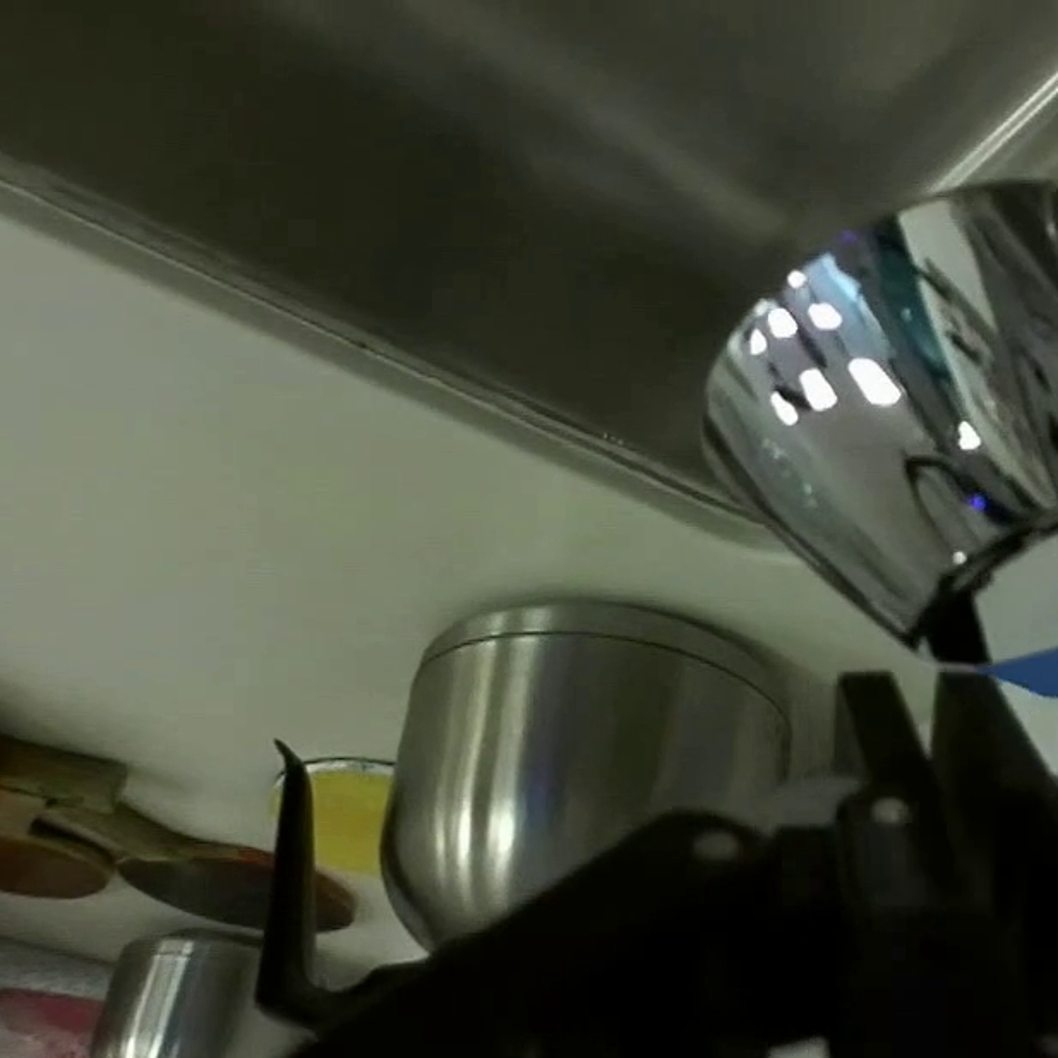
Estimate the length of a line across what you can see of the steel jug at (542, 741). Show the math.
Real size ≈ 16.1 cm
Edge pixels: (386, 811), (761, 645)
Apparent size = √((761 − 386)² + (811 − 645)²) = 410 px
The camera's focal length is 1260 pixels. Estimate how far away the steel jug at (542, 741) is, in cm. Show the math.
Depth = focal length × real size ÷ apparent size = 1260 × 16.1 ÷ 410 = 49.5 cm
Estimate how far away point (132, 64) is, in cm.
37.7
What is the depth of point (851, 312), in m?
0.14
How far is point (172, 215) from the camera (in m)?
0.36
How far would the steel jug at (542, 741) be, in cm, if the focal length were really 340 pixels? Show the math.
Depth = focal length × real size ÷ apparent size = 340 × 16.1 ÷ 410 = 13.4 cm
